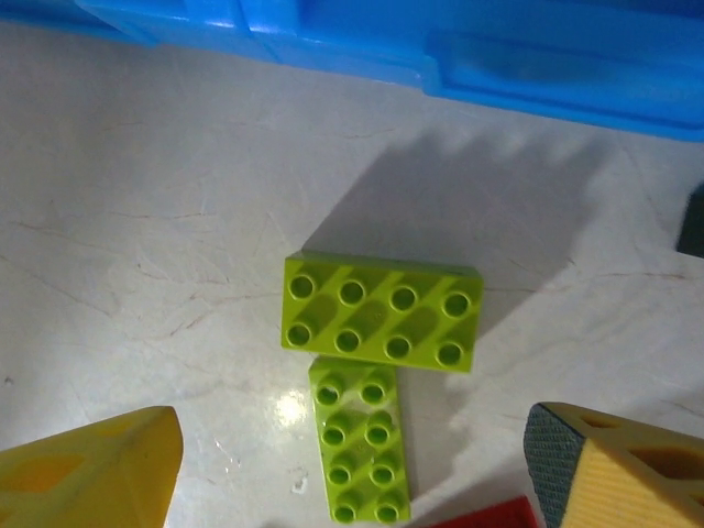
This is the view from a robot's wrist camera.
1. How far does the crosswise brick at (382, 311) sit from pixel (543, 316)? (in cm) A rough figure will do. Return JSON.
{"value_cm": 6}
2. Camera distance of the blue bin at (441, 43)? (in cm) A rough figure will do. Return JSON.
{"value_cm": 9}
3. quick check: the crosswise brick at (382, 311) or the lengthwise brick at (361, 453) closer to cam? Return JSON.
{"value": "crosswise brick"}
4. Next, the distance between the blue bin at (441, 43) and the lengthwise brick at (361, 453). (in cm) A rough figure will do. Return JSON.
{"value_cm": 14}
5. From this vantage point, how far off is pixel (300, 499)? (in cm) A rough figure will do. Return JSON.
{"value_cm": 18}
6. camera to pixel (160, 64) distance pls
(in cm) A rough figure will do. Return JSON.
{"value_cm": 15}
